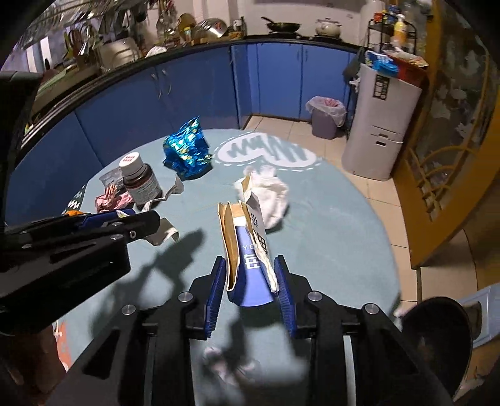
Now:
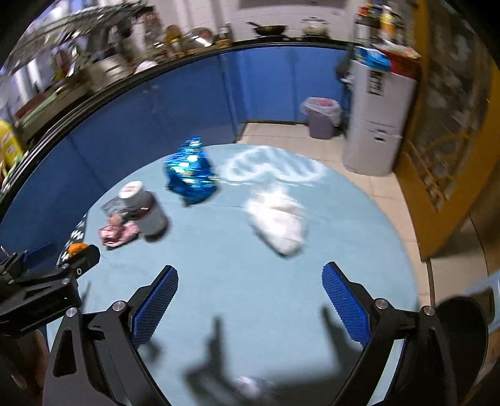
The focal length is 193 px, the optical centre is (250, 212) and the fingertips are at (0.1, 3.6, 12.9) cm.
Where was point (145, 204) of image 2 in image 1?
[141, 174]
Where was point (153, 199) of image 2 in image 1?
[150, 170]
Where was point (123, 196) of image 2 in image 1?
[121, 165]
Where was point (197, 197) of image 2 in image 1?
[191, 173]
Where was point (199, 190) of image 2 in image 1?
[194, 167]
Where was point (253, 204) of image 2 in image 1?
[242, 182]
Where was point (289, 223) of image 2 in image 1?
[272, 200]
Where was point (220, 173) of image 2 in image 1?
[216, 154]
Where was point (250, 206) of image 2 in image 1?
[239, 184]
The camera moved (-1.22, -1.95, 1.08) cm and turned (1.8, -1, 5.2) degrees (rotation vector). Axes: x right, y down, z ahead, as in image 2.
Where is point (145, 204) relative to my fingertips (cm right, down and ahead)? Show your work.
Match in image 1: (141, 174)
Lens distortion: too large to triangulate
Depth ~ 20.0 cm
Right of the camera ~ -12.2 cm
Down from the camera ~ -0.9 cm
From the fingertips = (right, down, depth) - fingertips = (-12.2, -0.9, 20.0) - (0.1, 3.6, 12.9) = (-12.3, -4.5, 7.1) cm
Between the fingers? no
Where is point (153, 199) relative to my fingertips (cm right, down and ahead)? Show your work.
Match in image 1: (150, 170)
Lens distortion: too large to triangulate
Depth ~ 21.1 cm
Right of the camera ~ -11.7 cm
Down from the camera ~ -1.6 cm
From the fingertips = (right, down, depth) - fingertips = (-11.7, -1.6, 21.1) - (0.1, 3.6, 12.9) = (-11.8, -5.2, 8.2) cm
Between the fingers? no
